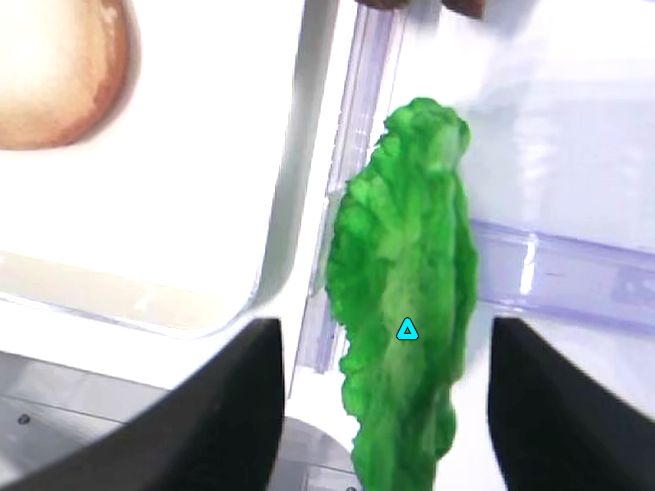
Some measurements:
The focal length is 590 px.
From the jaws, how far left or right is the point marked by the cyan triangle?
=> 6 mm to the right
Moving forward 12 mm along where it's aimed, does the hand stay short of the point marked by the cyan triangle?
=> Yes
